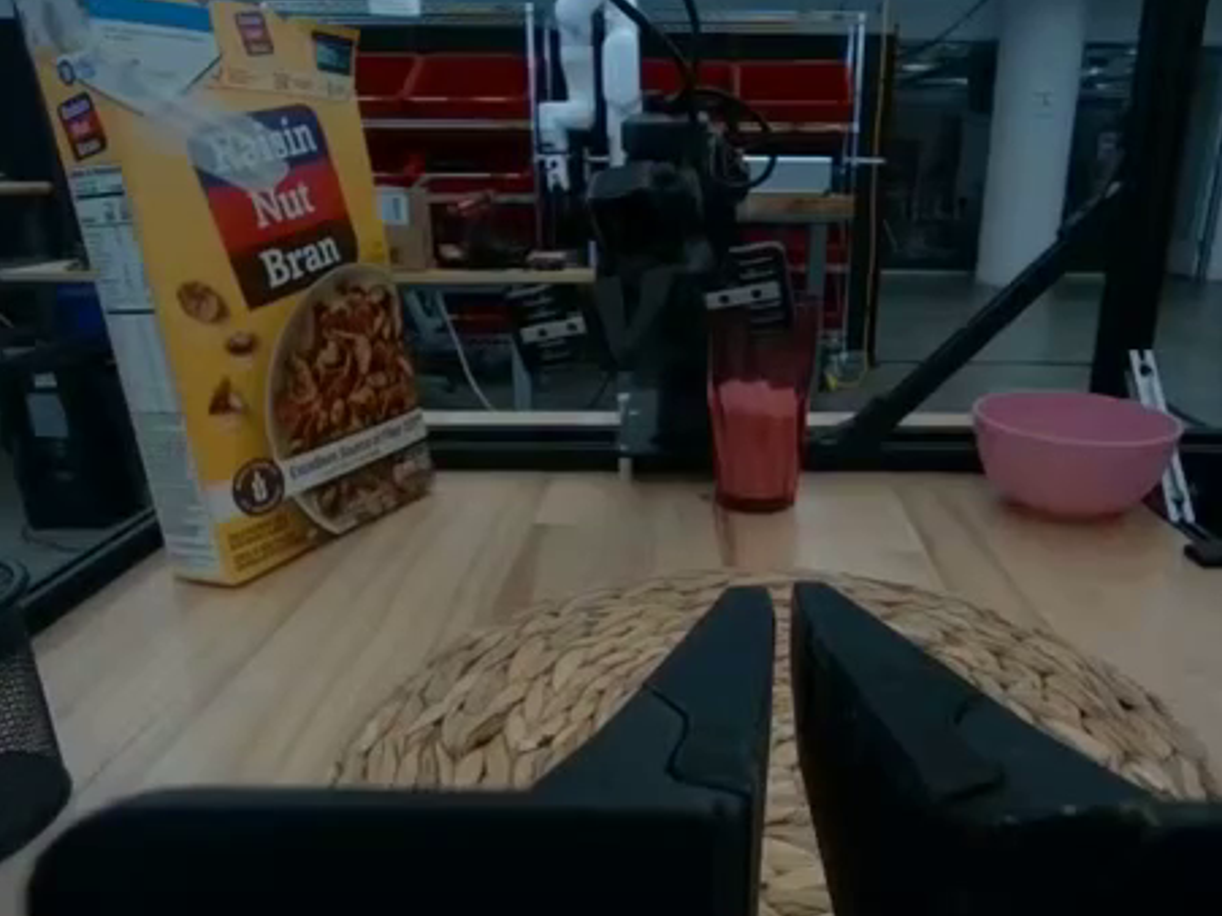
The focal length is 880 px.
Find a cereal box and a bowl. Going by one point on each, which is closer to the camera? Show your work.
Cereal box: pixel (199, 90), depth ≈ 49.0 cm
Bowl: pixel (1077, 445), depth ≈ 62.0 cm
Comparison: 49.0 < 62.0
Closer: cereal box
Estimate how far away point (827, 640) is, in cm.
8.8
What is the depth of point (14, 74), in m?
3.899
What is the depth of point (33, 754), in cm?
34.7
